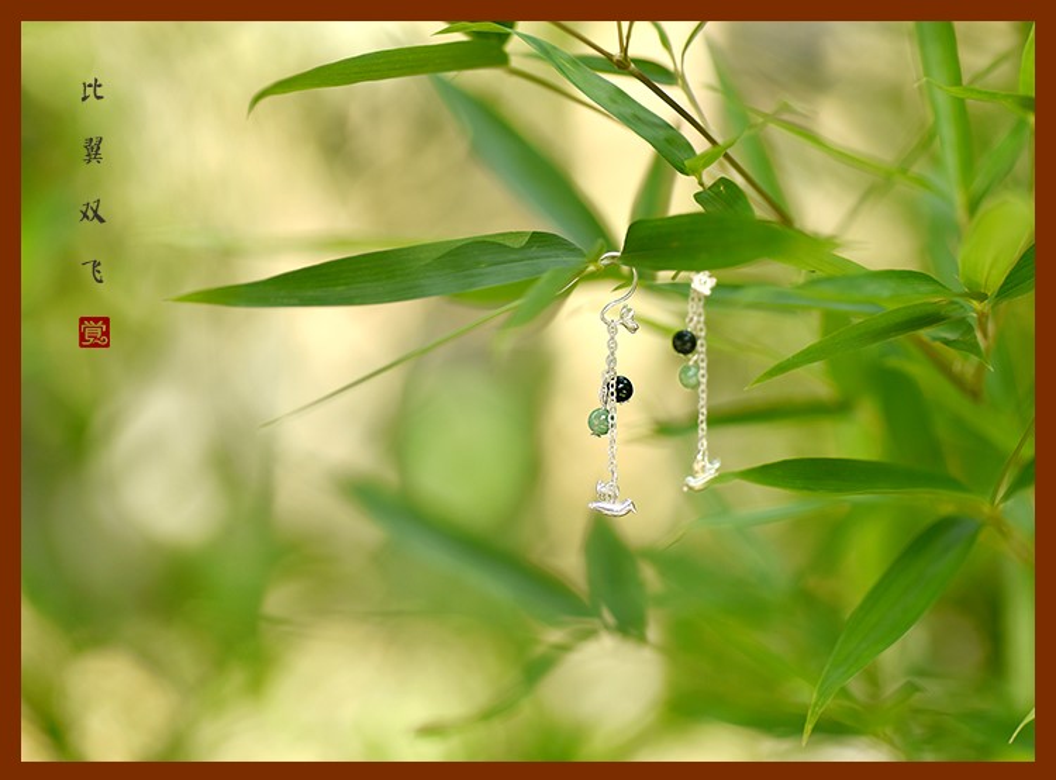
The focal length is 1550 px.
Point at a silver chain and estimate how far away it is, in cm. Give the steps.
Pixel: (703, 378)
Edges: (700, 273), (700, 487)
Span in the image = 487 − 273 = 214 px
Actual span ≈ 4.8 cm
Depth = focal length × actual span / span in the image = 1550 × 4.8 / 214 = 34.8 cm
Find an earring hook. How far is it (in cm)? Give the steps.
Pixel: (625, 310)
Edges: (613, 252), (630, 331)
Span in the image = √((630 − 613)² + (331 − 252)²) = 81 px
Actual span ≈ 1.8 cm
Depth = focal length × actual span / span in the image = 1550 × 1.8 / 81 = 34.4 cm
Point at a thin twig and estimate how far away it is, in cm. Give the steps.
Pixel: (683, 114)
Edges: (554, 21), (790, 216)
Span in the image = √((790 − 554)² + (216 − 21)²) = 306 px
Actual span ≈ 6.1 cm
Depth = focal length × actual span / span in the image = 1550 × 6.1 / 306 = 30.9 cm
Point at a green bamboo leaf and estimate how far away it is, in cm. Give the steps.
Pixel: (407, 272)
Edges: (179, 300), (579, 249)
Span in the image = √((579 − 179)² + (300 − 249)²) = 403 px
Actual span ≈ 8.1 cm
Depth = focal length × actual span / span in the image = 1550 × 8.1 / 403 = 31.2 cm
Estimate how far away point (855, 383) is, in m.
0.418
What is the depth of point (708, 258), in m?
0.297
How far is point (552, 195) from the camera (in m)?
0.413
